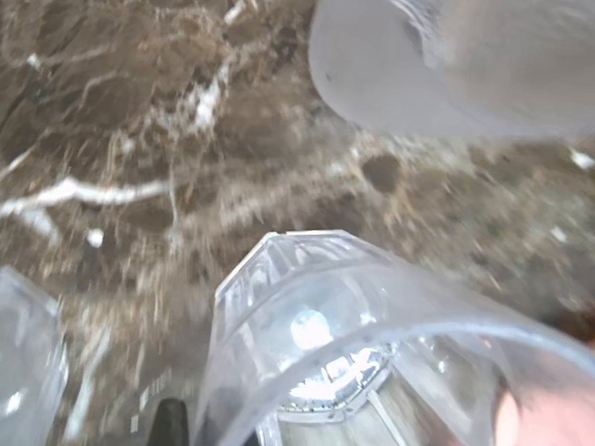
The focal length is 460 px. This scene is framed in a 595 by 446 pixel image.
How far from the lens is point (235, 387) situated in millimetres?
100

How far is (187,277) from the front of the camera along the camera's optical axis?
188mm

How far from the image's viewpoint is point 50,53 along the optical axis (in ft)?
0.54

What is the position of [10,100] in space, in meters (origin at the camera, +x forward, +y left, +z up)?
(0.164, 0.116, 0.046)

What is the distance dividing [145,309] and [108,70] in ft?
0.31

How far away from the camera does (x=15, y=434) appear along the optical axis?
0.583 feet

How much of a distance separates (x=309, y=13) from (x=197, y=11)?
0.154ft

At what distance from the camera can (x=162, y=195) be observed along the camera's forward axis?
182 millimetres

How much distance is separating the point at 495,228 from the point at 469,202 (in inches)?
0.60

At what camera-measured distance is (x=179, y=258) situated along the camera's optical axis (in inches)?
7.35

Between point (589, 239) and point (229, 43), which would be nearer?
point (229, 43)

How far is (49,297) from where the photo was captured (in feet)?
0.58

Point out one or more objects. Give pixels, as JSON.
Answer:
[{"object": "clear glass", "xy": [400, 428]}]

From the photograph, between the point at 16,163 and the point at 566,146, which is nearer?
the point at 16,163

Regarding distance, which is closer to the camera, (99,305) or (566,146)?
(99,305)

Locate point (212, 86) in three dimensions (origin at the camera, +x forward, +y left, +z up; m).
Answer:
(0.183, 0.036, 0.053)

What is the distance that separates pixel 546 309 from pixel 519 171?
5.6 cm

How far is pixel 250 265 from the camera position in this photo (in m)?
0.19
